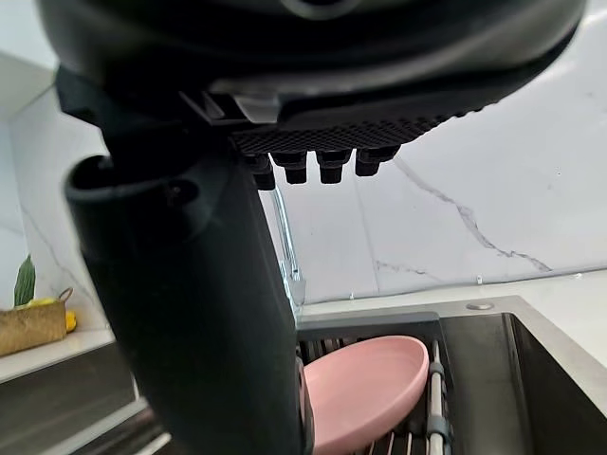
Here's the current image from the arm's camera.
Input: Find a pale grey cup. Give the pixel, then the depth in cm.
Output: not in frame
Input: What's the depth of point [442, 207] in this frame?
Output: 47.8 cm
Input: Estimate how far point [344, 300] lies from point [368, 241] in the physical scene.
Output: 12.2 cm
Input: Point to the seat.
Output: not found
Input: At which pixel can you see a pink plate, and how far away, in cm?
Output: [365, 389], 28.0 cm
